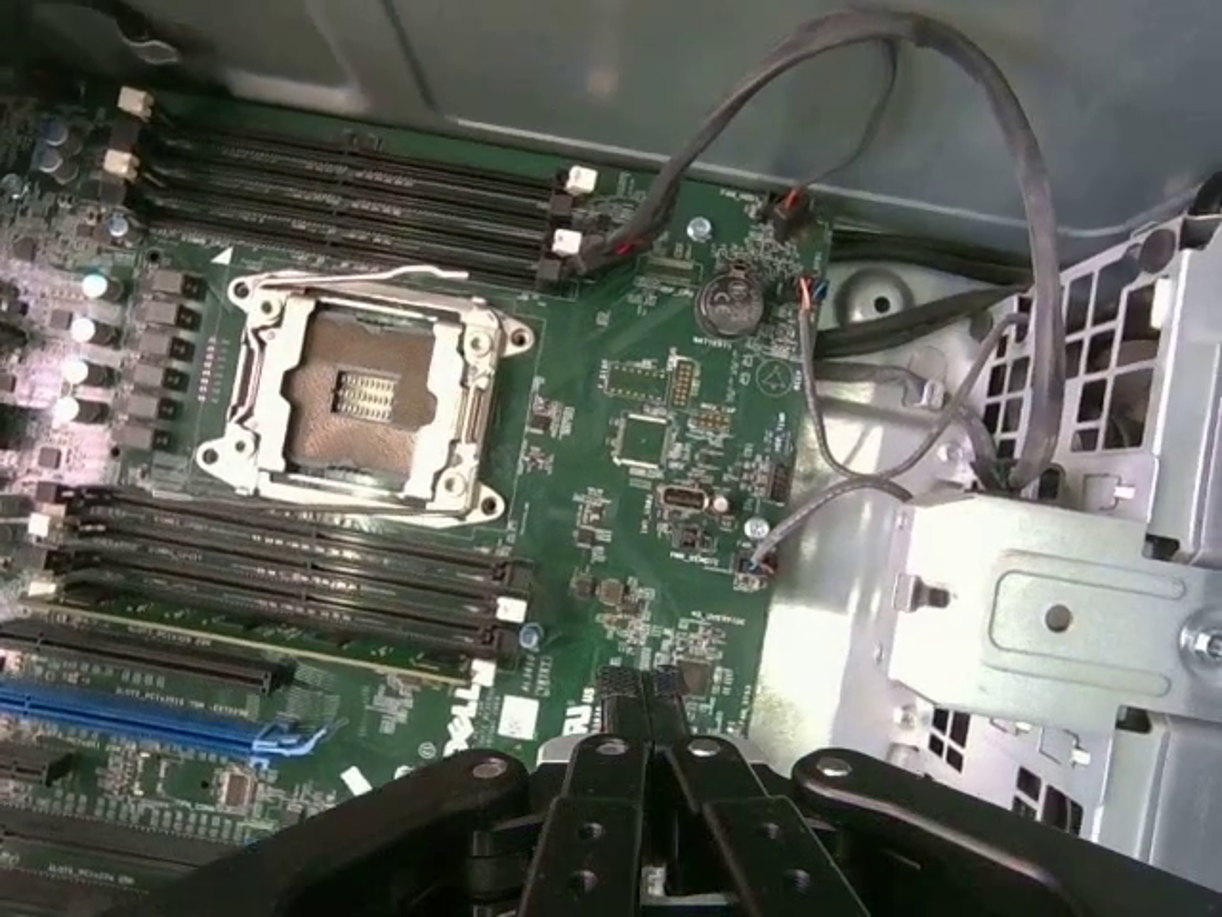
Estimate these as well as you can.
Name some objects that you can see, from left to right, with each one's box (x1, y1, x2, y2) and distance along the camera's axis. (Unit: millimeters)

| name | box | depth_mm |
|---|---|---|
| blue expansion slot | [0, 680, 327, 766] | 237 |
| black memory slot | [0, 619, 292, 693] | 237 |
| green computer motherboard | [0, 88, 831, 888] | 249 |
| black memory slot | [0, 808, 233, 873] | 243 |
| black memory slot | [65, 556, 510, 659] | 245 |
| black memory slot | [78, 510, 496, 608] | 245 |
| black memory slot | [82, 489, 531, 590] | 231 |
| black memory slot | [147, 147, 550, 229] | 247 |
| black memory slot | [149, 197, 535, 285] | 247 |
| silver CPU socket | [195, 269, 535, 527] | 247 |
| black cable bundle | [573, 11, 1065, 489] | 157 |
| black cable bundle | [813, 287, 1025, 361] | 262 |
| silver metal bracket | [888, 495, 1222, 734] | 168 |

